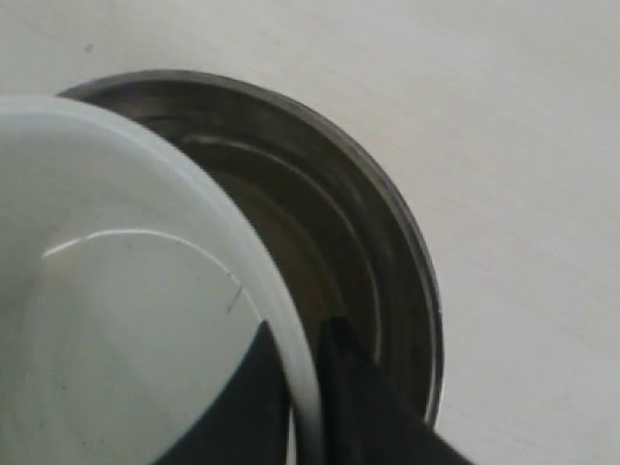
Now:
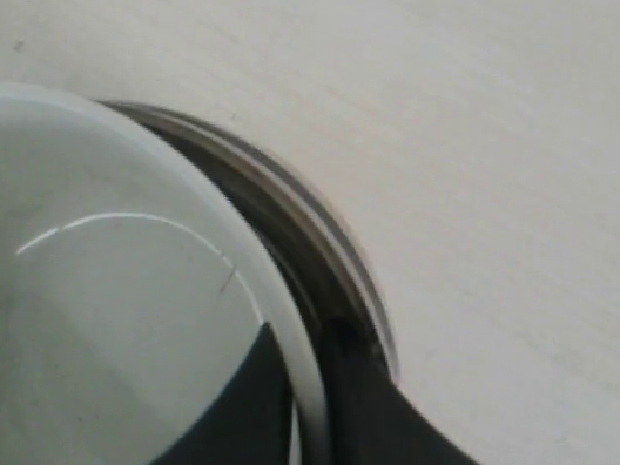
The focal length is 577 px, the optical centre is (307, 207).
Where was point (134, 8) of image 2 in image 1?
[191, 17]
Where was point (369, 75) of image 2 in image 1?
[396, 75]
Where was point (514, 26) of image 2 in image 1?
[525, 32]
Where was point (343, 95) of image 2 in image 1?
[373, 93]
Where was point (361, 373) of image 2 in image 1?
on the gripper
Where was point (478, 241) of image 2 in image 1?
[492, 221]
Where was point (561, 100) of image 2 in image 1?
[567, 97]
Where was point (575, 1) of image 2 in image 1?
[579, 10]
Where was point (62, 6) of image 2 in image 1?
[128, 15]
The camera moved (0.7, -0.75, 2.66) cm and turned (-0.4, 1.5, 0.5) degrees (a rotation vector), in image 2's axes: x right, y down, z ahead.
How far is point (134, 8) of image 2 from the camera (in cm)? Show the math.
In image 1: (191, 17)
Lens distortion: small
Corrected for the turn = (191, 17) rotated by (0.4, -1.5, -0.5) degrees = (173, 13)
Shift in x = 173 - 134 = 39 px
Pixels from centre = 173 - 307 = -134 px
Depth = (focal length × move right - pixels from centre × move ahead) / shift = (577 × 0.7 - (-134) × 2.66) / 39 = (403.9 - (-356.44)) / 39 = 760.34 / 39 = 19.5 cm
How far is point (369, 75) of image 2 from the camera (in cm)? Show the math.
In image 1: (396, 75)
Lens distortion: small
Corrected for the turn = (396, 75) rotated by (0.4, -1.5, -0.5) degrees = (380, 71)
Shift in x = 380 - 369 = 11 px
Pixels from centre = 380 - 307 = 73 px
Depth = (focal length × move right - pixels from centre × move ahead) / shift = (577 × 0.7 - 73 × 2.66) / 11 = (403.9 - 194.18) / 11 = 209.72 / 11 = 19.1 cm
